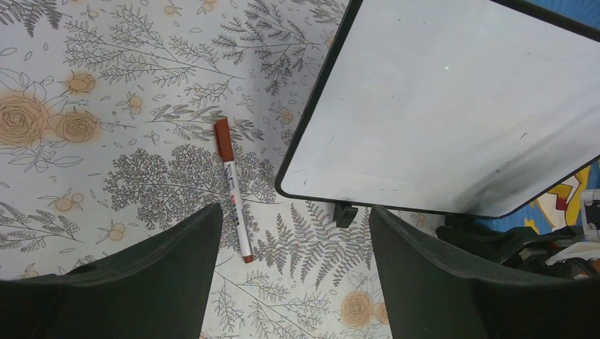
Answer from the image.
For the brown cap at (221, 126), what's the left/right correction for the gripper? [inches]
left by 2.9 in
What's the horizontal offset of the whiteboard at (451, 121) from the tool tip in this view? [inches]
right by 4.7 in
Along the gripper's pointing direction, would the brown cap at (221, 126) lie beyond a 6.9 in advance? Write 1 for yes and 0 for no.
0
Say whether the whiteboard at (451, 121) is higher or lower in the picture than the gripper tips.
higher
